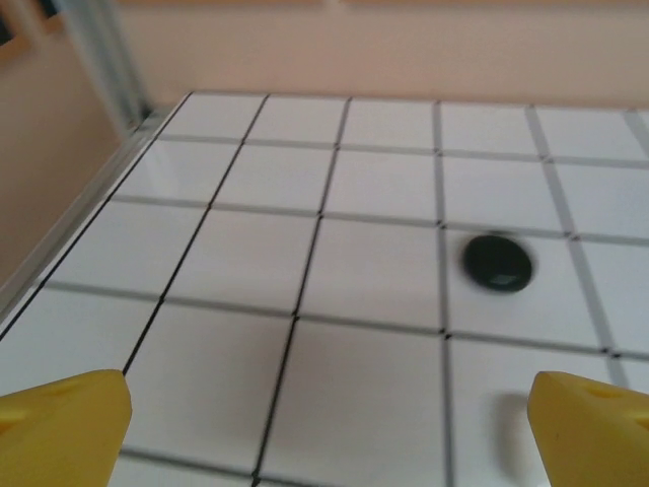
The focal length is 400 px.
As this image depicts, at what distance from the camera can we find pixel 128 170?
397 mm

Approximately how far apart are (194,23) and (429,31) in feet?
0.835

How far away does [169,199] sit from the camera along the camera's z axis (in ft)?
1.195

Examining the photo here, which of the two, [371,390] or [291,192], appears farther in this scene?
[291,192]

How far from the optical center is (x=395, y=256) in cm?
30.6

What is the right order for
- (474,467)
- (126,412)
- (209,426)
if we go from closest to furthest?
(126,412)
(474,467)
(209,426)

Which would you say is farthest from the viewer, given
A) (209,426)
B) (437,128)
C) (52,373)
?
(437,128)

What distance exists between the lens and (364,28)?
1.365 feet

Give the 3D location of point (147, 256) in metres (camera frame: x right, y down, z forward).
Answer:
(-0.140, 0.008, 0.319)

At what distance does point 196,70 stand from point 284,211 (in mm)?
255

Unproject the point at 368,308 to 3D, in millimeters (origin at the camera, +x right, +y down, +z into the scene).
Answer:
(32, 43, 276)

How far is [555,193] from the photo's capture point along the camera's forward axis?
34.4cm

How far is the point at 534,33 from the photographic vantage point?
39.4 centimetres

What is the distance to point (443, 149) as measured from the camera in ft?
1.291

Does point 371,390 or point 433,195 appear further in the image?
point 433,195

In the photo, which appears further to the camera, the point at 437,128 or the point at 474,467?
the point at 437,128

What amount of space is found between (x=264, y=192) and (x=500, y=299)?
0.704 ft

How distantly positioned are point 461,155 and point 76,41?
1.386 feet

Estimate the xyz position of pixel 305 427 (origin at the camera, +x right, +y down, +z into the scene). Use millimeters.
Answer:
(-9, 102, 225)

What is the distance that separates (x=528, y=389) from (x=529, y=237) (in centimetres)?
12.6

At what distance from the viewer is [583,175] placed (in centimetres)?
35.8

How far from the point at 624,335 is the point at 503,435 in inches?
4.34

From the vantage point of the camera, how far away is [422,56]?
42.6 centimetres
